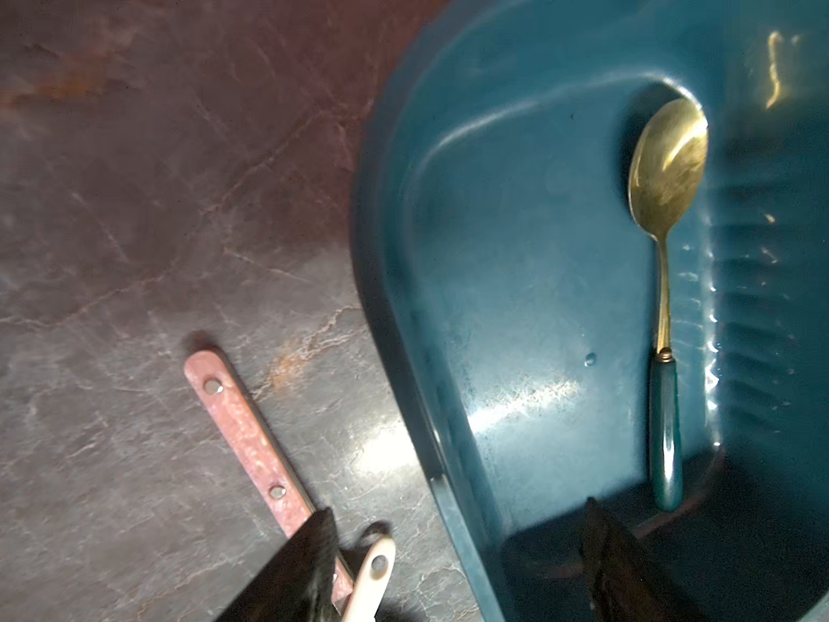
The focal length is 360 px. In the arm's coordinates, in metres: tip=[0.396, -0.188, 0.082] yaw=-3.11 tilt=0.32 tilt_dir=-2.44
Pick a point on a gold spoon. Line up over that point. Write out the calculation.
Gold spoon: pixel (667, 167)
Spot straight below the gripper: (421, 403)
Error right in the image ≈ 0.098 m
Error up in the image ≈ 0.091 m
Image right, in the arm's axes = (cos(yaw), sin(yaw)) = (cos(-3.11), sin(-3.11)) = (-1.000, -0.032)
Image up, in the arm's axes = (-sin(yaw), cos(yaw)) = (0.032, -1.000)
Move = error right × image right + error up × image up = 0.098 × (-1.000, -0.032) + 0.091 × (0.032, -1.000) = (-0.095, -0.094) m
Goal = tip + move = (0.396, -0.188) + (-0.095, -0.094) = (0.301, -0.282) m
Length of the move = √((-0.095)² + (-0.094)²) = 0.134 m
Already lined up (within 0.02 m)? 0.134 ≥ 0.02, so no
